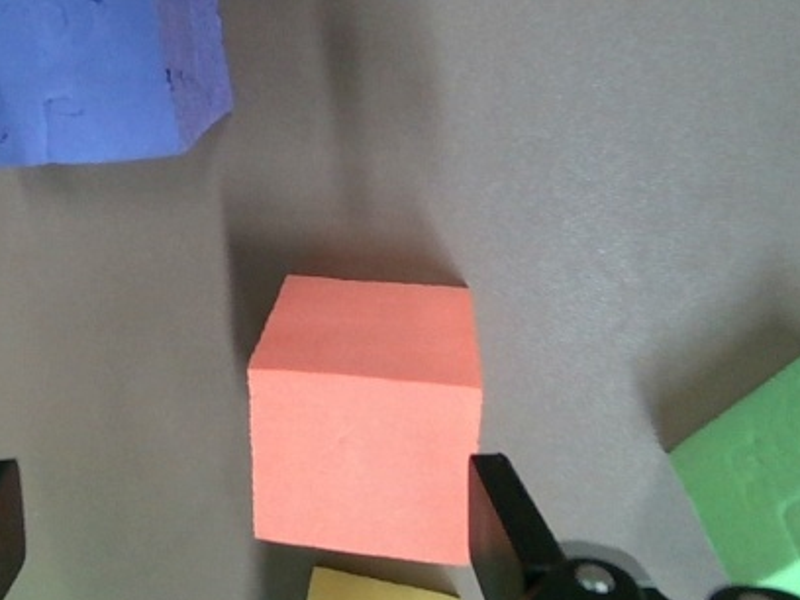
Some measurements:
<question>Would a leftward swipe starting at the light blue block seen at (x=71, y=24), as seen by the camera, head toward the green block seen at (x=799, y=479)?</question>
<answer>No.</answer>
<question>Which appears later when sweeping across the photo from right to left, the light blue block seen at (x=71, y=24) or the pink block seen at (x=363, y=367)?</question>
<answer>The light blue block.</answer>
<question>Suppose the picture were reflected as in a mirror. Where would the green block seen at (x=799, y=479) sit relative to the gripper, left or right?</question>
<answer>Left.</answer>
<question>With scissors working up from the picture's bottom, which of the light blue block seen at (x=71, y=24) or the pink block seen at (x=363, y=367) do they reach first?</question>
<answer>The pink block.</answer>
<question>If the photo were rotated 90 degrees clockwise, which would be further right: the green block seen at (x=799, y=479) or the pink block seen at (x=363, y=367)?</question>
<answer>The pink block.</answer>
